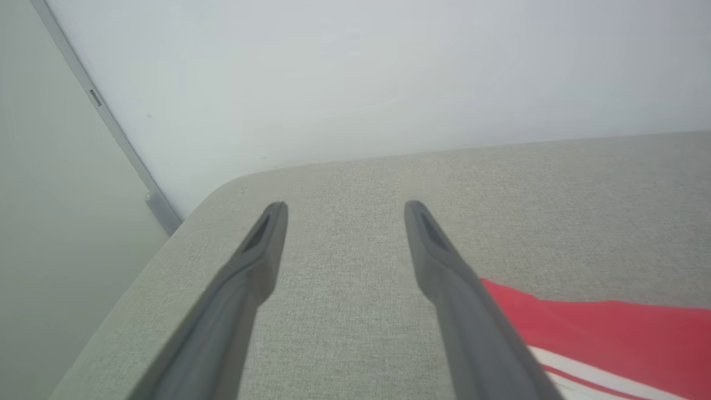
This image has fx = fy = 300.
How far would I have to move to get from the surface at (77, 72) to the surface at (191, 229) in a straight line?
[A] 21.3 inches
[B] 30.3 inches
Answer:
A
Taking 6 inches as the threshold, is the surface at (684, 249) beyond it from the camera?
[A] Yes
[B] No
Answer:
A
Checking: how far is the surface at (322, 235) from my camera right now?
[A] 13.7 inches
[B] 8.3 inches
[C] 5.1 inches
Answer:
A
